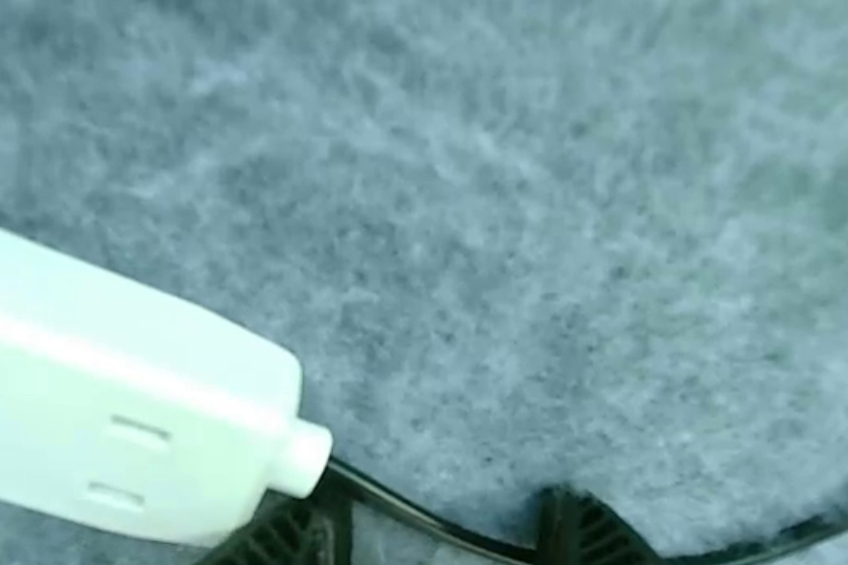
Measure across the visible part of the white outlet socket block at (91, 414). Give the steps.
Real size ≈ 3.3 cm
Opposite edges: (62, 516), (130, 280)
Apparent size = √((130 − 62)² + (516 − 280)²) = 246 px
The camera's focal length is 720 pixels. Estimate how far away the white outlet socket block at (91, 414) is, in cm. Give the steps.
Depth = focal length × real size ÷ apparent size = 720 × 3.3 ÷ 246 = 9.7 cm
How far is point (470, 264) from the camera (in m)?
0.100
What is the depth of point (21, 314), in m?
0.085
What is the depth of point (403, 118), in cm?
9.1
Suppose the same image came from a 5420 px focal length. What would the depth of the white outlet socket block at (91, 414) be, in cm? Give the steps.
Depth = focal length × real size ÷ apparent size = 5420 × 3.3 ÷ 246 = 72.7 cm
